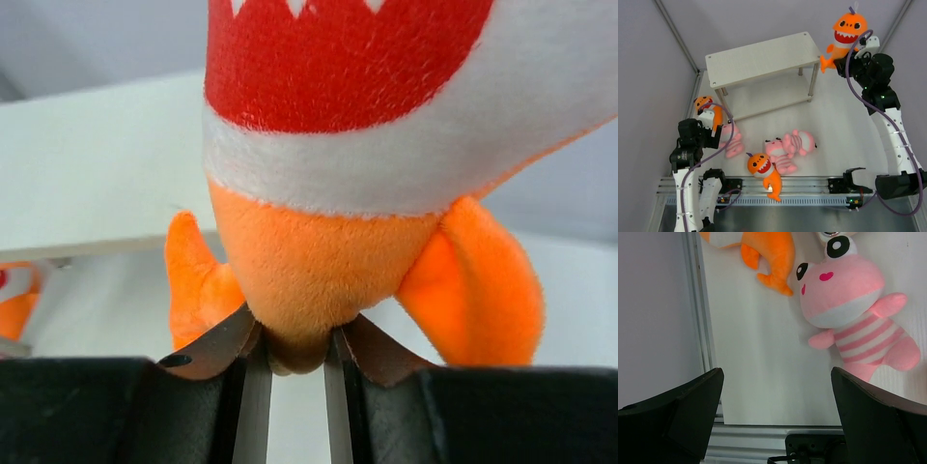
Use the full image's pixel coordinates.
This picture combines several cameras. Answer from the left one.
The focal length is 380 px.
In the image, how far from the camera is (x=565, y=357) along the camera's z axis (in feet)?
1.552

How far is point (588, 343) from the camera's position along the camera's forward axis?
0.478 metres

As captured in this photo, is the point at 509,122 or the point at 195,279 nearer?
the point at 509,122

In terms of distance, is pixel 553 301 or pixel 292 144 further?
pixel 553 301

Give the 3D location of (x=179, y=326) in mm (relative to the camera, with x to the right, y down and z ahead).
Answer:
(-55, 39, 162)

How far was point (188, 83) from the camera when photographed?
1.148ft

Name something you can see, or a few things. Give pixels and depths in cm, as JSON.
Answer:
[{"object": "orange shark", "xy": [348, 145], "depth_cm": 7.0}]

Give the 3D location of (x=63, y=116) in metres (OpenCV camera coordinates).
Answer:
(-0.231, -0.112, 0.352)

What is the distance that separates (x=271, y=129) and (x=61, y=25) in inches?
28.22

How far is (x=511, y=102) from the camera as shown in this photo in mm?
63

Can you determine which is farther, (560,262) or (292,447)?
(560,262)

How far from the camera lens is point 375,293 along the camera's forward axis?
0.093m

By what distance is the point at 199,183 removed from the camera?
0.261 metres

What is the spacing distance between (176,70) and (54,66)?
25.4 centimetres

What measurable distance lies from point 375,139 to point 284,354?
46 mm

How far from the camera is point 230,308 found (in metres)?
0.141

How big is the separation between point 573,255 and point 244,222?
0.614 meters

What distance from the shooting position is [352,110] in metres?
0.065
